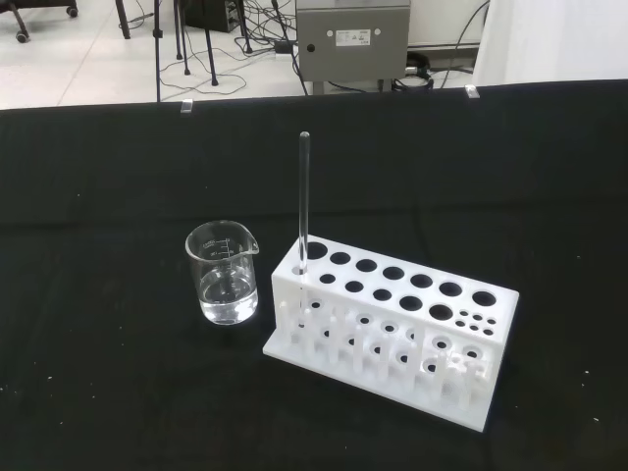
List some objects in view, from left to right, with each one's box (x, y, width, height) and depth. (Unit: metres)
glass beaker: [185, 221, 74, 104], 0.672 m
white test tube rack: [264, 236, 254, 195], 0.553 m
gray metal box: [296, 0, 114, 81], 2.366 m
glass stirring rod: [299, 131, 11, 183], 0.489 m

